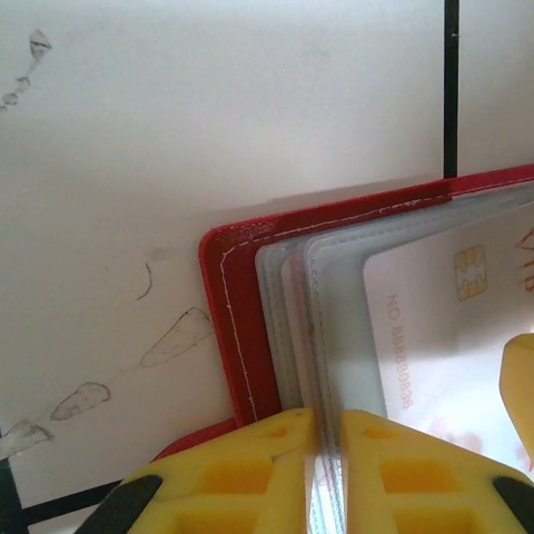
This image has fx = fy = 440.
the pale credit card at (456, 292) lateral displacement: 3 cm to the right
